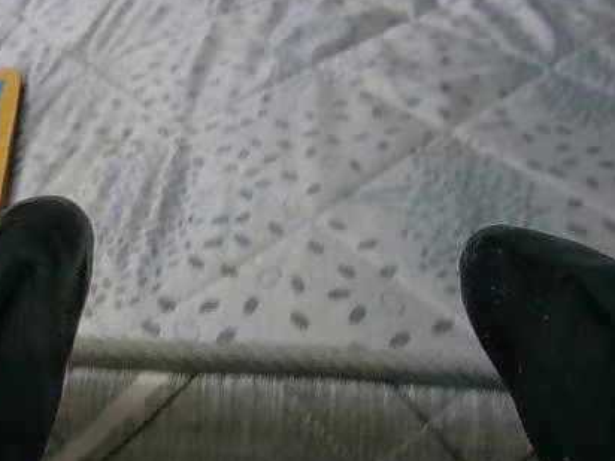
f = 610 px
Question: So how far away from us is the surface at (575, 282) in this picture?
Answer: Estimated at 77 mm.

Question: How far off is the surface at (202, 44) from whoever took this picture?
Answer: Roughly 398 mm.

Question: If I'm looking through this camera, how far away is the surface at (487, 200)?
Answer: The depth is 291 mm.

Question: Tell me the distance from the camera to the surface at (109, 312).
Answer: Looks like 237 mm.

